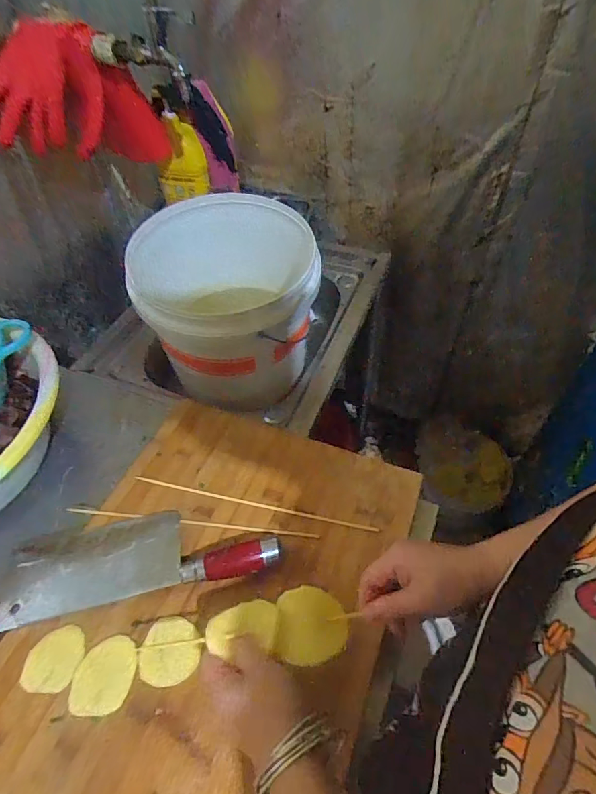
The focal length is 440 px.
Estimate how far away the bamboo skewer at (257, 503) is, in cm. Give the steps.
Edge pixels: (135, 478), (380, 531)
Physical span ≈ 30.1 cm
Apparent span = sqrt((380 - 135)^2 + (531 - 478)^2) = 251 px
Distance = focal length * physical span / apparent span = 440 * 30.1 / 251 = 52.8 cm
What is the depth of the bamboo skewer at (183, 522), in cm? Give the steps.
Edge pixels: (67, 509), (319, 537)
Physical span ≈ 29.8 cm
Apparent span = sqrt((319 - 67)^2 + (537 - 509)^2) = 254 px
Distance = focal length * physical span / apparent span = 440 * 29.8 / 254 = 51.6 cm
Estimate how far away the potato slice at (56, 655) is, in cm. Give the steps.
Edge pixels: (71, 624), (35, 694)
Physical span ≈ 7.6 cm
Apparent span = sqrt((71 - 35)^2 + (694 - 624)^2) = 79 px
Distance = focal length * physical span / apparent span = 440 * 7.6 / 79 = 42.3 cm
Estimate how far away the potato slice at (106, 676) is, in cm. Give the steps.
Edge pixels: (121, 635), (87, 717)
Physical span ≈ 8.5 cm
Apparent span = sqrt((121 - 87)^2 + (717 - 635)^2) = 89 px
Distance = focal length * physical span / apparent span = 440 * 8.5 / 89 = 42.0 cm
